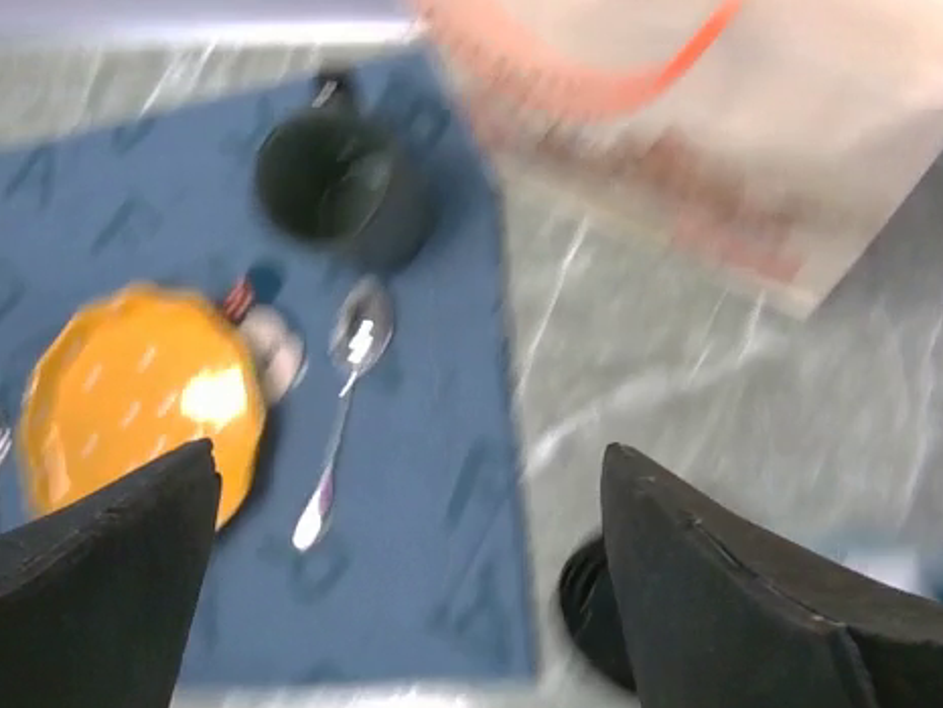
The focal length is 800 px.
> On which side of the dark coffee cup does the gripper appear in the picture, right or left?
right
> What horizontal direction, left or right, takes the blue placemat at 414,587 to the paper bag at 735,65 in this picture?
right
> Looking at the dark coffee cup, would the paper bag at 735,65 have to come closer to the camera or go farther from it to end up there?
farther
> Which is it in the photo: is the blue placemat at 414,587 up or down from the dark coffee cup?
down
